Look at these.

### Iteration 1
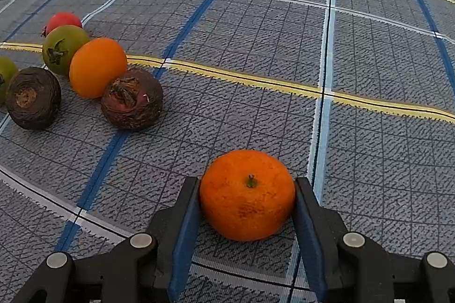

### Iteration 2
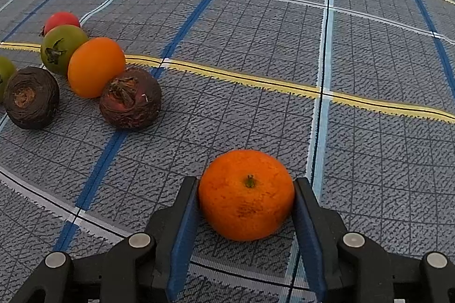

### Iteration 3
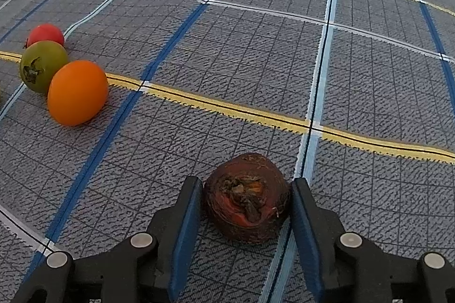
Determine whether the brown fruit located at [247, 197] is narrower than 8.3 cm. yes
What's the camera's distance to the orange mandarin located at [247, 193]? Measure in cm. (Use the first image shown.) about 9.9 cm
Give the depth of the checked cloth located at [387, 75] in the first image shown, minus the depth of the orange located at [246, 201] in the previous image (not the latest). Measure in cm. 7.8 cm
